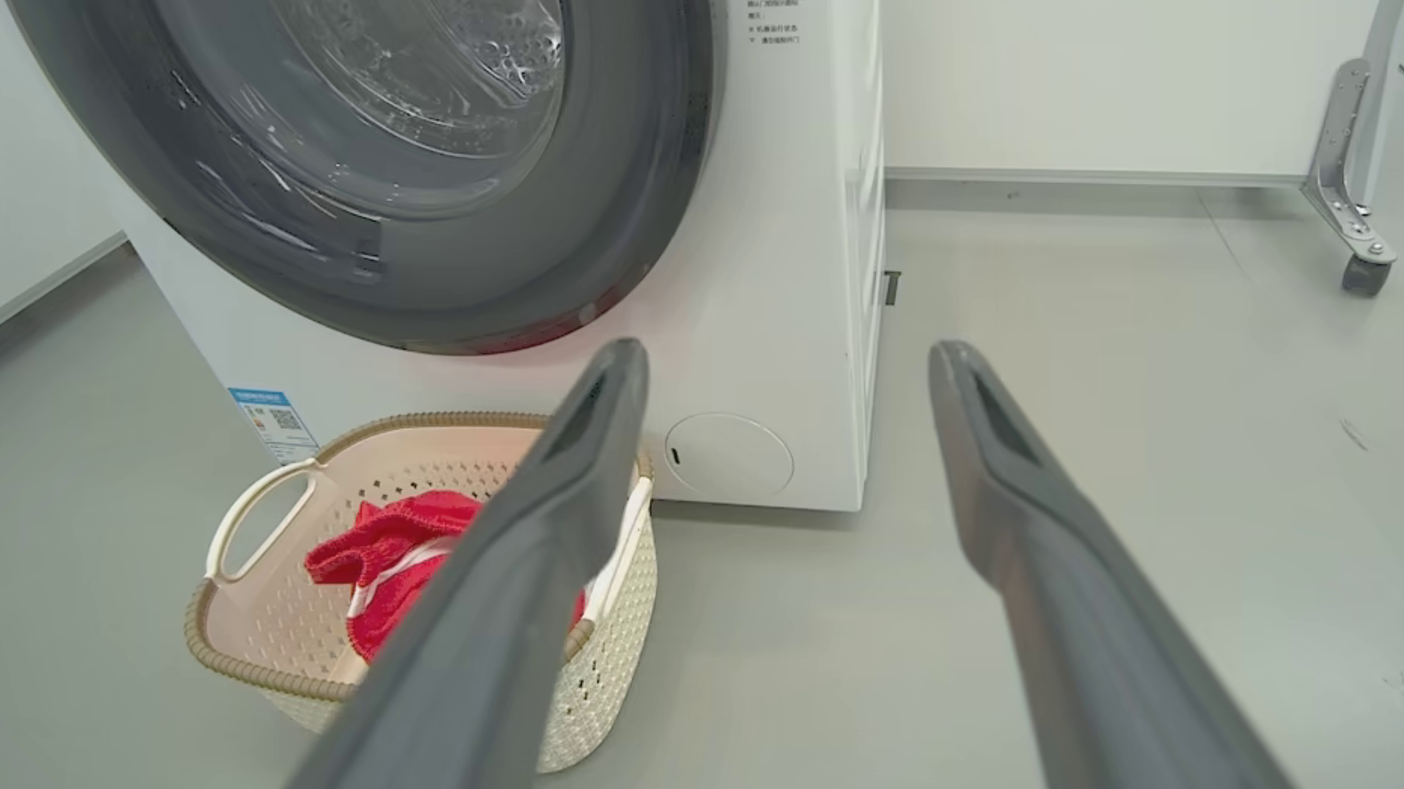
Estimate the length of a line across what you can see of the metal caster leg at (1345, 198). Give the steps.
Physical size ≈ 23.6 cm
Opposite edges: (1331, 93), (1359, 293)
Size in pixels = √((1359 - 1331)² + (293 - 93)²) = 202 px
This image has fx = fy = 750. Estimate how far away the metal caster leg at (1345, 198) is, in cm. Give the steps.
Distance from the camera = focal length · physical size / size in pixels = 750 · 23.6 / 202 = 87.6 cm
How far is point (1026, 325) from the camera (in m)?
0.832
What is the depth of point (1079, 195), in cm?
106.9
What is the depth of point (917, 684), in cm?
50.5
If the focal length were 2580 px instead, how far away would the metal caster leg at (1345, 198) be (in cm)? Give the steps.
Distance from the camera = focal length · physical size / size in pixels = 2580 · 23.6 / 202 = 301.4 cm
